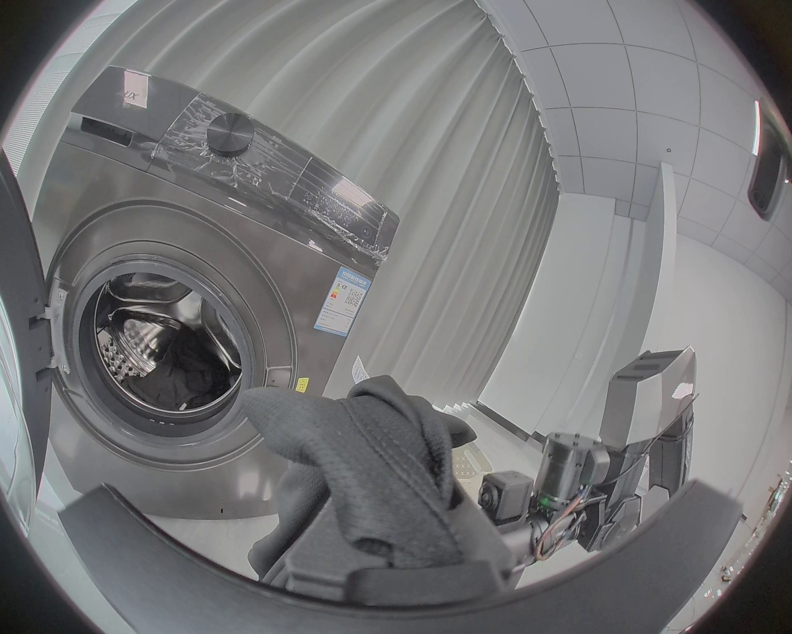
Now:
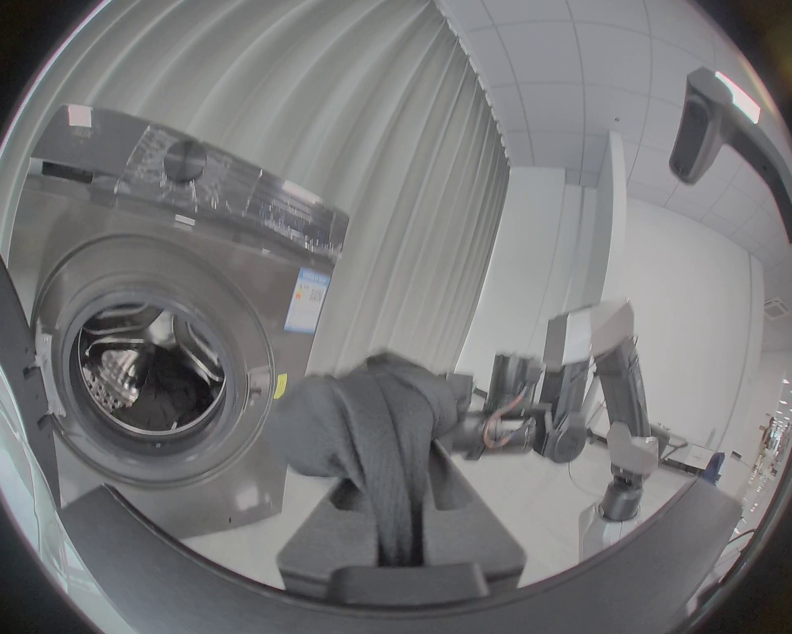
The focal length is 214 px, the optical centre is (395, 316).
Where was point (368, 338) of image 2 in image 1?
[398, 351]
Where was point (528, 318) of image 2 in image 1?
[564, 352]
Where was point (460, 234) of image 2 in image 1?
[505, 256]
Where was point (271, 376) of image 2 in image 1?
[291, 376]
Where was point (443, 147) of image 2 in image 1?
[496, 164]
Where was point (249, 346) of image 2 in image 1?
[273, 341]
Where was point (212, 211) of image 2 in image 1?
[252, 190]
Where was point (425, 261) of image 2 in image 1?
[466, 279]
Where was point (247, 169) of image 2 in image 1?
[297, 153]
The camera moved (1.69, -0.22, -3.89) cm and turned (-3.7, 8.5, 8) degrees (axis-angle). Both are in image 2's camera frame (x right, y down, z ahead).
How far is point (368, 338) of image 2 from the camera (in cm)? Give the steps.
Match in image 1: (398, 351)
Lens distortion: small
With the camera's turn undone = (398, 351) rotated by (3.7, -8.5, -8) degrees = (370, 339)
Disparity in x = 370 - 368 = 2 px, too small to triangulate
Estimated depth: about 117.3 cm
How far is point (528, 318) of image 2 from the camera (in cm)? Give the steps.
Match in image 1: (564, 352)
Lens distortion: too large to triangulate
Estimated depth: about 214.8 cm
